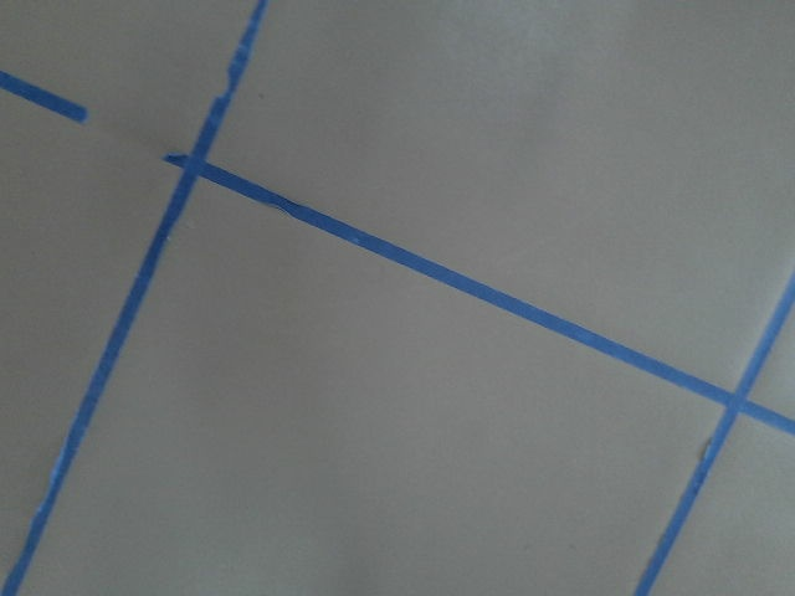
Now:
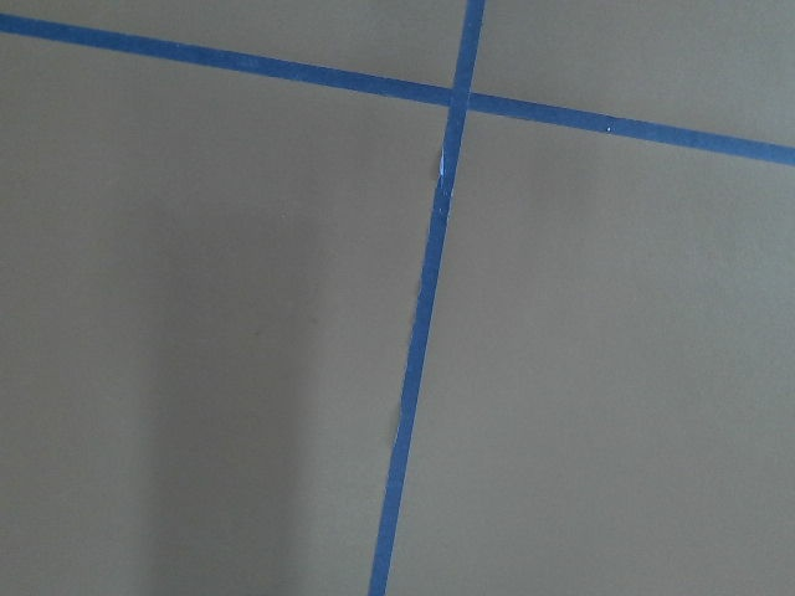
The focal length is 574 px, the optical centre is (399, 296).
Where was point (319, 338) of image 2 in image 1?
[574, 562]
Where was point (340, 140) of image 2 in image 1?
[637, 413]
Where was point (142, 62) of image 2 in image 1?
[501, 314]
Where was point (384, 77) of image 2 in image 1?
[685, 372]
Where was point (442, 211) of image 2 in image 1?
[698, 486]
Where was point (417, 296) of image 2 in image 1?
[659, 546]
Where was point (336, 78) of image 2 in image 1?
[648, 364]
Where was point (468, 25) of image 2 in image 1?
[760, 348]
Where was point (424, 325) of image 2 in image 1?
[657, 570]
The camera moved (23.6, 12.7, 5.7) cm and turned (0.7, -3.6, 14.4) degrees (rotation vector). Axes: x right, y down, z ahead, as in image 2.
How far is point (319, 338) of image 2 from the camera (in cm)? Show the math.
Match in image 1: (574, 562)
Lens distortion: small
Corrected for the turn = (574, 562) rotated by (-0.7, 3.6, -14.4) degrees = (679, 519)
Parallax in x = 679 - 319 = 360 px
Pixels from centre = 679 - 399 = 280 px
Depth = (focal length × move right - pixels from centre × move ahead) / parallax = (574 × 23.6 - 280 × 5.7) / 360 = (13546.4 - 1596) / 360 = 11950.4 / 360 = 33.2 cm
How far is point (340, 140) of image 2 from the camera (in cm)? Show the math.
Match in image 1: (637, 413)
Lens distortion: small
Corrected for the turn = (637, 413) rotated by (-0.7, 3.6, -14.4) degrees = (704, 354)
Parallax in x = 704 - 340 = 364 px
Pixels from centre = 704 - 399 = 305 px
Depth = (focal length × move right - pixels from centre × move ahead) / parallax = (574 × 23.6 - 305 × 5.7) / 364 = (13546.4 - 1738.5) / 364 = 11807.9 / 364 = 32.4 cm
